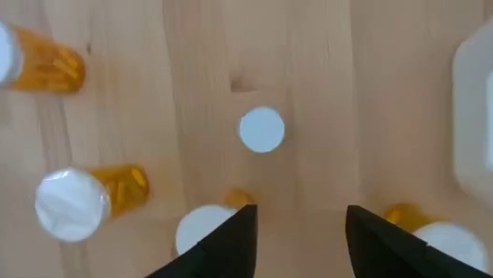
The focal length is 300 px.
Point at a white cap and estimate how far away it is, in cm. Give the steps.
Location: (73, 203)
Opposite edges: (45, 229), (95, 178)
Size in pixels = sqrt((95 - 45)^2 + (229 - 178)^2) = 71 px
Actual size: about 4.2 cm
Distance from the camera = focal length * actual size / size in pixels = 300 * 4.2 / 71 = 17.7 cm
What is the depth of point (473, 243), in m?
0.168
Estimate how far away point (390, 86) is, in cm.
22.3
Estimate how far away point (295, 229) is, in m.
0.240
